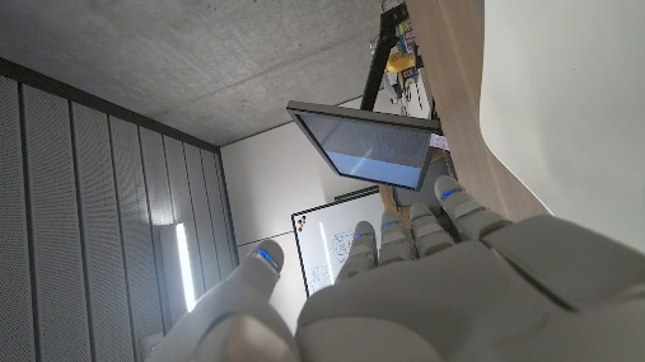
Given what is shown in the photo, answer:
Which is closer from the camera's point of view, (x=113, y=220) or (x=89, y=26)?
(x=89, y=26)

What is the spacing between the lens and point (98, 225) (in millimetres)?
1468

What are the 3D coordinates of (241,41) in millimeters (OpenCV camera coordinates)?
(-437, -689, 1543)

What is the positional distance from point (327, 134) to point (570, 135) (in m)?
0.701

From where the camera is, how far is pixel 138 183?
1769mm

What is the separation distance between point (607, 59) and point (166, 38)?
1.651m

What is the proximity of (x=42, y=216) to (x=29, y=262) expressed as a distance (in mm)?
186

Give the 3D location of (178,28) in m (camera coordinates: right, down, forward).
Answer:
(-0.678, -0.661, 1.361)

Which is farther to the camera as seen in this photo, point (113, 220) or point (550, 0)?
point (113, 220)

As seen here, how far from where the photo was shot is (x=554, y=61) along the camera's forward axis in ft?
0.560

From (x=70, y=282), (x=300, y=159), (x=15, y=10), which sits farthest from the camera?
(x=300, y=159)

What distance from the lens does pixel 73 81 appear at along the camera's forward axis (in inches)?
59.04

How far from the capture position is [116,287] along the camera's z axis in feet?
4.809

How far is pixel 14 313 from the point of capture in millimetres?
1069

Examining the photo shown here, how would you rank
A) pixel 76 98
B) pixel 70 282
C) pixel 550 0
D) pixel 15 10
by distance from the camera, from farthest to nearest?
pixel 76 98
pixel 70 282
pixel 15 10
pixel 550 0

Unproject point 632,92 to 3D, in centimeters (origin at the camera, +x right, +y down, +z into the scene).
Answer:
(14.0, -3.7, 12.7)

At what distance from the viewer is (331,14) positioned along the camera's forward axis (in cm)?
153.0

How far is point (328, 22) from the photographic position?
5.185 feet

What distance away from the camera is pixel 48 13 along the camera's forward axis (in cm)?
113.2

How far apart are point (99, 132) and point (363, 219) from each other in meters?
1.702

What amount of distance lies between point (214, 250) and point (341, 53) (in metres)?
1.708

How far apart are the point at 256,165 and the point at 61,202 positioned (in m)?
1.489

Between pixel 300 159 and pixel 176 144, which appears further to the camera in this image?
pixel 300 159
